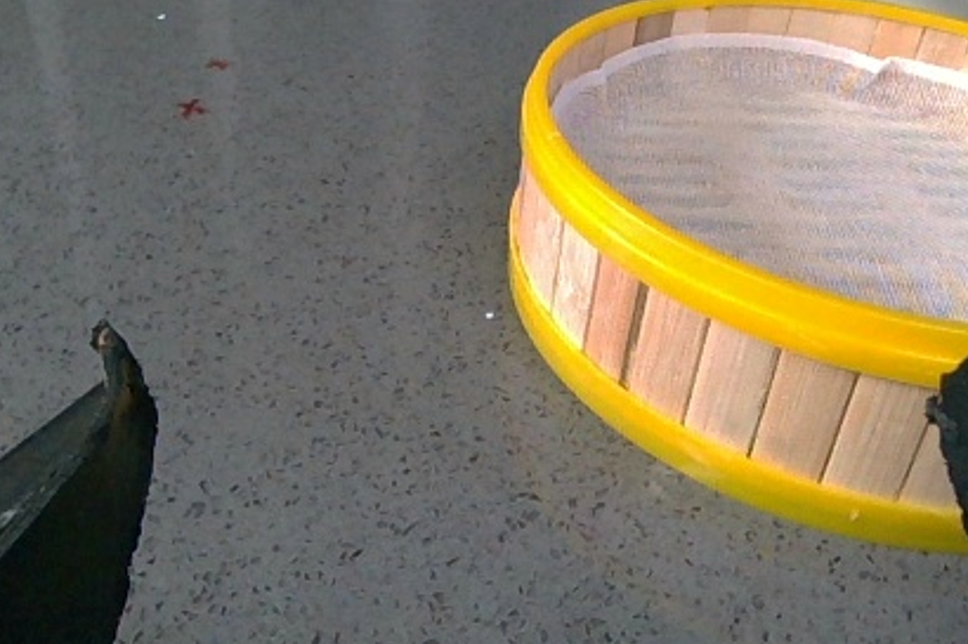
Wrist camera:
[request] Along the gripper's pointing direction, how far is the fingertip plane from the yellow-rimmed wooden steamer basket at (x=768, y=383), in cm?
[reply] 9 cm
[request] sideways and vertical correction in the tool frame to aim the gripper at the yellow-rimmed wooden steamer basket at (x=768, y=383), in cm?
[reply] right: 7 cm, down: 8 cm
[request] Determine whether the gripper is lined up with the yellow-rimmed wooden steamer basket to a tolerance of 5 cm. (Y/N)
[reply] N
